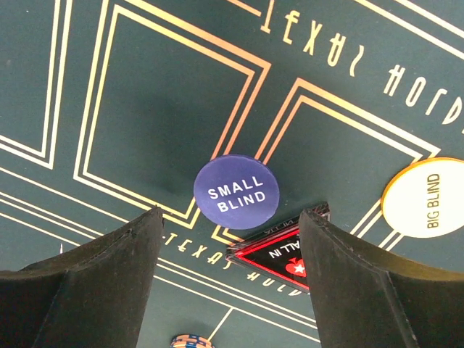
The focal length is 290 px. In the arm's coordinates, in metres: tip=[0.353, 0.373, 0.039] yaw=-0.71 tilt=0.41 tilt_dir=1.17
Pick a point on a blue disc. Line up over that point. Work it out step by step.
Blue disc: at (235, 188)
Where the gripper would land: (233, 200)
Error right in the image ≈ 0.001 m
Error up in the image ≈ 0.008 m
Image right, in the arm's axes = (cos(yaw), sin(yaw)) = (cos(-0.71), sin(-0.71)) = (0.758, -0.652)
Image up, in the arm's axes = (-sin(yaw), cos(yaw)) = (0.652, 0.758)
Move = error right * image right + error up * image up = 0.001 * (0.758, -0.652) + 0.008 * (0.652, 0.758) = (0.006, 0.005) m
Target = tip + move = (0.353, 0.373) + (0.006, 0.005) = (0.359, 0.378) m
Distance to move = sqrt(0.006^2 + 0.005^2) = 0.008 m
Lined up before moving (within 0.02 m)? 0.008 < 0.02, so yes
